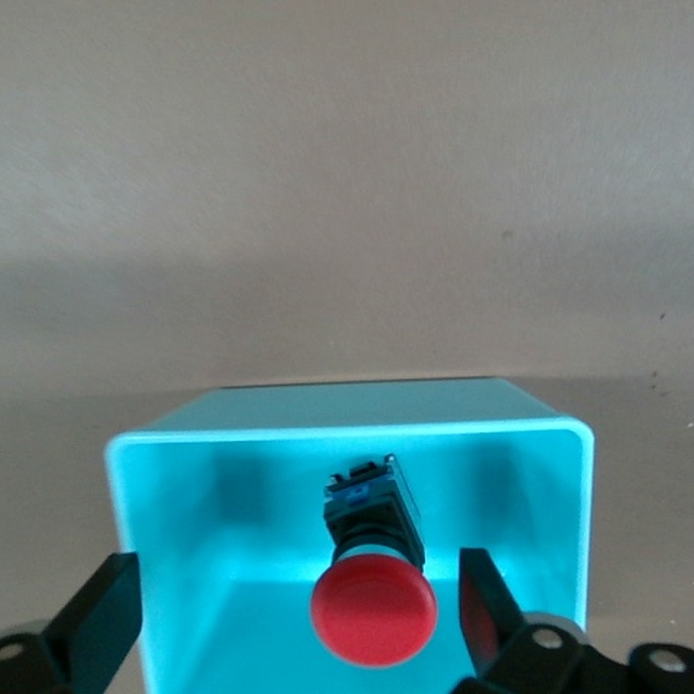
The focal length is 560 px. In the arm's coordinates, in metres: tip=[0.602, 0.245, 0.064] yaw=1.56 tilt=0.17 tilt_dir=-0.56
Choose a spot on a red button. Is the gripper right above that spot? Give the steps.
Red button: pixel (370, 606)
Going straight down, the gripper lands at: (327, 460)
Offset right in the image ≈ 0.020 m
Offset up in the image ≈ -0.012 m
Image right, in the arm's axes = (cos(yaw), sin(yaw)) = (cos(1.56), sin(1.56)) = (0.011, 1.000)
Image up, in the arm's axes = (-sin(yaw), cos(yaw)) = (-1.000, 0.011)
Move = offset right * image right + offset up * image up = 0.020 * (0.011, 1.000) + (-0.012) * (-1.000, 0.011) = (0.012, 0.020) m
Target = tip + move = (0.602, 0.245) + (0.012, 0.020) = (0.614, 0.265) m
Distance to move = sqrt(0.012^2 + 0.020^2) = 0.023 m
Lined up (within 0.02 m)? 0.023 >= 0.02, so no
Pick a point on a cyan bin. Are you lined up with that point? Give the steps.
Cyan bin: pixel (568, 476)
Going straight down, the gripper lands at: (327, 460)
Offset right in the image ≈ 0.080 m
Offset up in the image ≈ 0.022 m, after correcting for the viewing angle (in raw pixels, the point is below the landing spot)
Image right, in the arm's axes = (cos(yaw), sin(yaw)) = (cos(1.56), sin(1.56)) = (0.011, 1.000)
Image up, in the arm's axes = (-sin(yaw), cos(yaw)) = (-1.000, 0.011)
Move = offset right * image right + offset up * image up = 0.080 * (0.011, 1.000) + 0.022 * (-1.000, 0.011) = (-0.021, 0.080) m
Target = tip + move = (0.602, 0.245) + (-0.021, 0.080) = (0.581, 0.325) m
Distance to move = sqrt((-0.021)^2 + 0.080^2) = 0.083 m
Lined up (within 0.02 m)? 0.083 >= 0.02, so no
